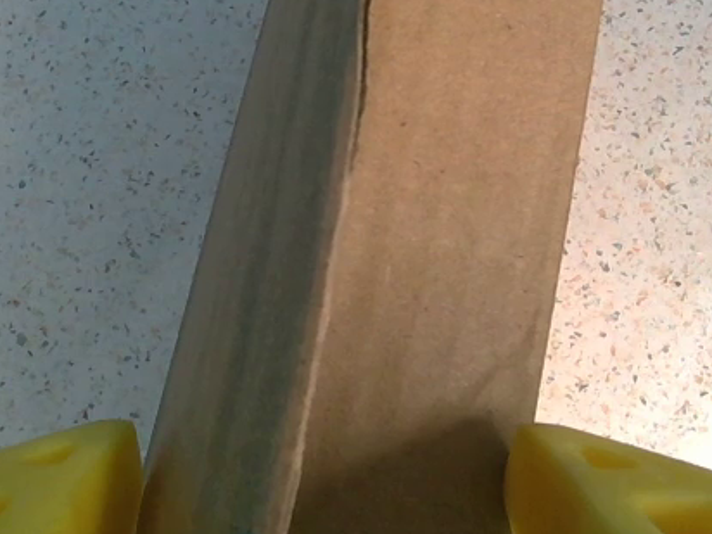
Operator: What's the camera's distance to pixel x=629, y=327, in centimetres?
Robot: 26.0
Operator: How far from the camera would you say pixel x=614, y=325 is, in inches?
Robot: 10.2
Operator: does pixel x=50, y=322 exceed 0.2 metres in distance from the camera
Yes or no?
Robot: yes
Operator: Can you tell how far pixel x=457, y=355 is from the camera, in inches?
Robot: 3.7
